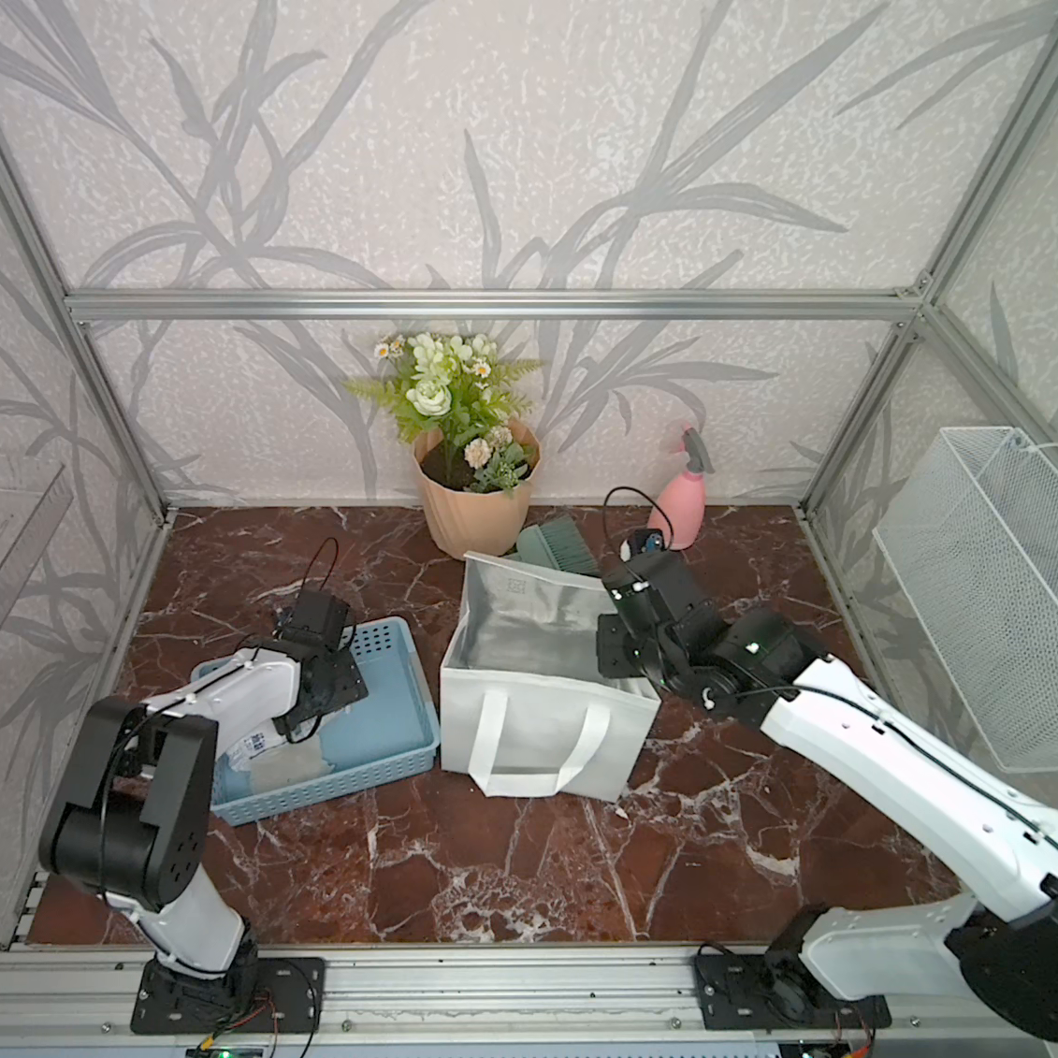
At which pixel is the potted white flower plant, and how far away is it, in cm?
(474, 456), 103.2 cm
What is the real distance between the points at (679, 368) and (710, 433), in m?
0.155
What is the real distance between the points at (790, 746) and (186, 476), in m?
1.065
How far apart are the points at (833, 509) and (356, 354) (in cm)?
87.4
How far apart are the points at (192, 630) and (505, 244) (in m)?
0.725
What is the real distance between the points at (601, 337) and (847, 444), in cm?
46.7
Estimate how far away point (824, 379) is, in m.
1.088
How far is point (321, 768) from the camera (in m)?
0.900
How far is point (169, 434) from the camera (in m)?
1.158
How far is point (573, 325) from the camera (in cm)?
102.1
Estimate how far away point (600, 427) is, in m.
1.161
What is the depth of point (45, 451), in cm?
95.7
